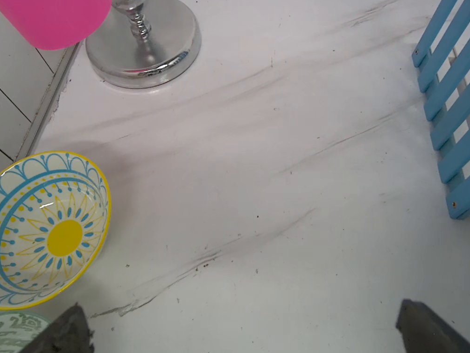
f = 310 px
### How should I move, left or right, to get my gripper in line with the yellow-and-blue bowl @ (34, 233)?
left

### What's the along-axis gap between the gripper tips and the yellow-and-blue bowl @ (34, 233)? [inches] Roughly is fine.
6 inches

